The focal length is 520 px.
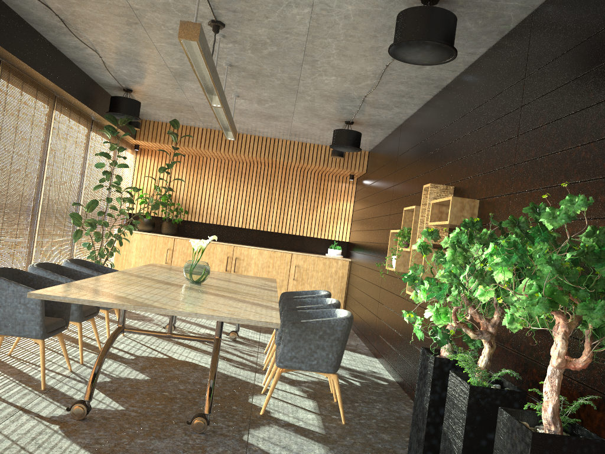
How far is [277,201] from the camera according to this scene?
11.8m

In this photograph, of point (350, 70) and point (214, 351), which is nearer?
point (214, 351)

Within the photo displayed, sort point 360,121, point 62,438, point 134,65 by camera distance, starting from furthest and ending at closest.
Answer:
point 360,121 > point 134,65 > point 62,438

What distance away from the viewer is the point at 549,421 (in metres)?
2.32

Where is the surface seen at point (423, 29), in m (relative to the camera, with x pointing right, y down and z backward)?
(0.87, -1.41, -3.74)

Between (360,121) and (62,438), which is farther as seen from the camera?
(360,121)

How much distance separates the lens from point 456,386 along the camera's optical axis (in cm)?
305

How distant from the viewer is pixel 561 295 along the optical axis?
2.27 m

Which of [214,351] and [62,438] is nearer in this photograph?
[62,438]

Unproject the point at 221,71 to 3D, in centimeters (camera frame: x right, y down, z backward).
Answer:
(-100, -193, -650)

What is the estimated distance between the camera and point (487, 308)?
122 inches

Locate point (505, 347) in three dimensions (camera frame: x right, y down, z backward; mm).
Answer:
(1425, 844, -3679)

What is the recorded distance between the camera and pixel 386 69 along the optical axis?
5.65 meters

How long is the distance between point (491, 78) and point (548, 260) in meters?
2.85

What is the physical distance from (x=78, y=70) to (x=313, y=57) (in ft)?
11.7

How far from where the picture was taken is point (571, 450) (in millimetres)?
2196

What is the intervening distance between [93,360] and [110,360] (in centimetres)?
18

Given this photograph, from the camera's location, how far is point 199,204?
453 inches

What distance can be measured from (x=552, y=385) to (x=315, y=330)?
8.10ft

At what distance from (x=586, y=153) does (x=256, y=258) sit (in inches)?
332

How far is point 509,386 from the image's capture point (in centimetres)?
307

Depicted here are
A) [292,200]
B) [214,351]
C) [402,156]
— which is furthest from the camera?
[292,200]

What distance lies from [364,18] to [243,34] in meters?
1.35
